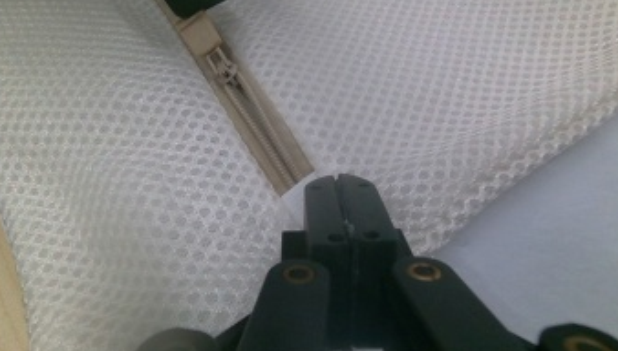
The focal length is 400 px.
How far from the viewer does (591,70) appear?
119mm

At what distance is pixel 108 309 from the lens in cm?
7.9

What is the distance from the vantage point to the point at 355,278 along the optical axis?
0.241ft

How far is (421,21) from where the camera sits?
0.140 m

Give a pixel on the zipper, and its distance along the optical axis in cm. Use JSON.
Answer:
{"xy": [247, 119], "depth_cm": 10.7}

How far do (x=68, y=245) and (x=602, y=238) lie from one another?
5.56 inches

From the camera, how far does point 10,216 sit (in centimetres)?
9.0

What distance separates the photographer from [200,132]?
10.1cm

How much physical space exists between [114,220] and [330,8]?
0.343ft

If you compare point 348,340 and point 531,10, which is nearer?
point 348,340

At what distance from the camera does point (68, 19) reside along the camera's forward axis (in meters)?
0.123

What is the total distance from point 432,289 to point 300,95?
70 millimetres

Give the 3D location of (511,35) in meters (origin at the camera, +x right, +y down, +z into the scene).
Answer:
(0.066, -0.046, 0.133)

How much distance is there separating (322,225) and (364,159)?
32mm

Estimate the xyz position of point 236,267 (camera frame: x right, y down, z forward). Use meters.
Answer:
(-0.016, 0.020, 0.086)

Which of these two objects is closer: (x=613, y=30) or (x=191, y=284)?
(x=191, y=284)

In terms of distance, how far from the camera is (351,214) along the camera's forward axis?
80mm

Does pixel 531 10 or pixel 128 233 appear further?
pixel 531 10
